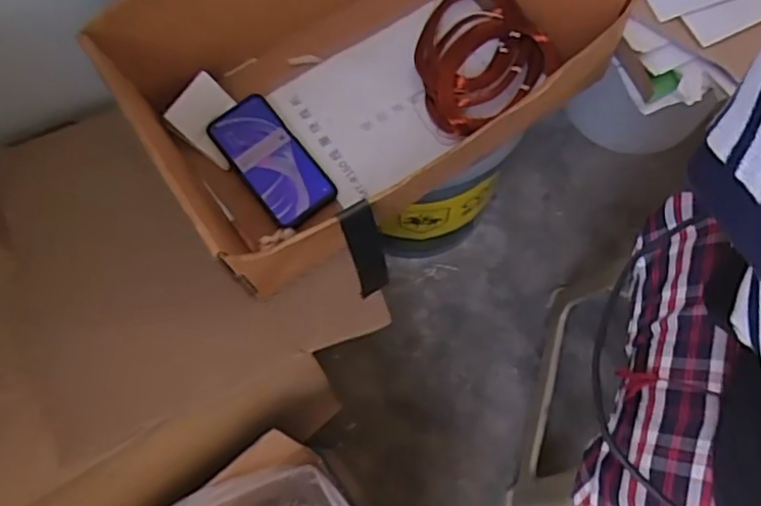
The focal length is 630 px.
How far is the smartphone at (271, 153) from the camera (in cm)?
72.6
